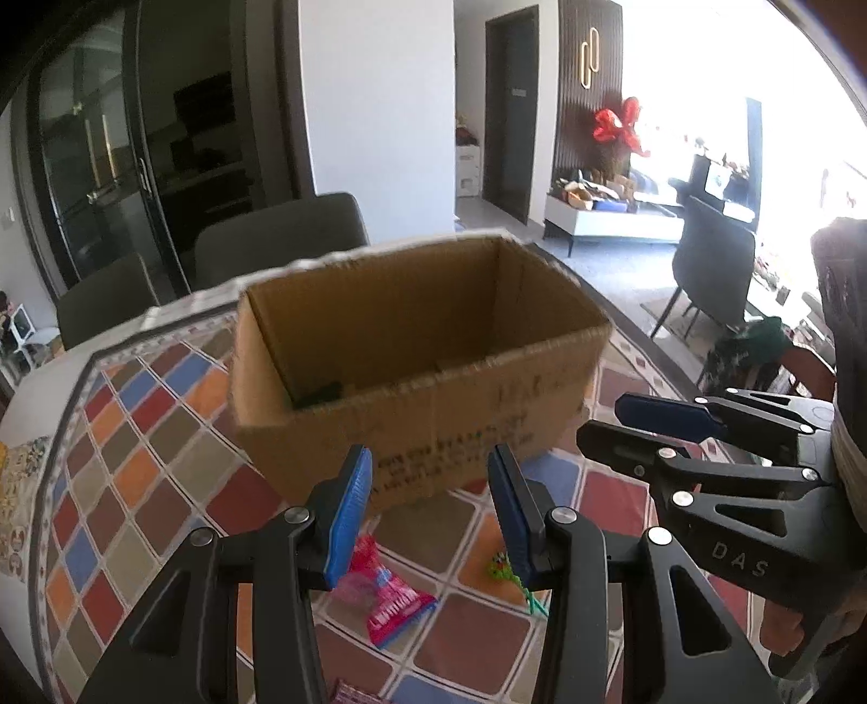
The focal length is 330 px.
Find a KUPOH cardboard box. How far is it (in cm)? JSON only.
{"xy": [426, 353], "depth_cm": 34.3}
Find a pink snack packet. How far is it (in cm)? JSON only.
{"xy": [399, 605], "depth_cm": 18.4}
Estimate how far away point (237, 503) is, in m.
0.25
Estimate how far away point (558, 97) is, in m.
1.65
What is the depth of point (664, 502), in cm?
7.4
